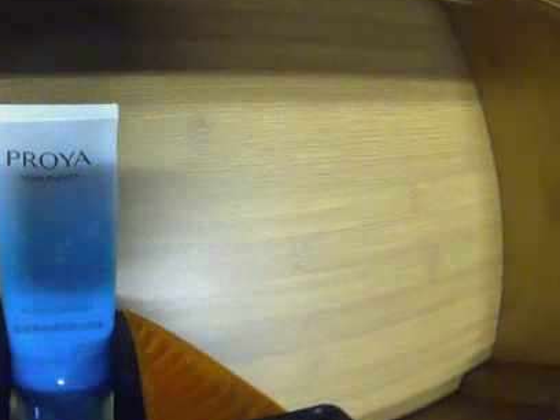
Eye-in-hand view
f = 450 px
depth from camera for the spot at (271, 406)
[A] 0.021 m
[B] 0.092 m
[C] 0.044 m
B
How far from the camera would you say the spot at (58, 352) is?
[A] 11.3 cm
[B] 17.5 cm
A
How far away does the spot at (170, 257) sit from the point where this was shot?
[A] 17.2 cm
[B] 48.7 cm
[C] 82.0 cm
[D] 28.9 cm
A
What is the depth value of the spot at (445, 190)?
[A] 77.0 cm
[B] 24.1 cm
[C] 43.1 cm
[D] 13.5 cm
B
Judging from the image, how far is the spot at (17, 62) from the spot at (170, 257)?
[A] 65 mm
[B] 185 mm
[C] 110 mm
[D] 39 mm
C
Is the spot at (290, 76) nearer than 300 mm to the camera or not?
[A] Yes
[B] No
A
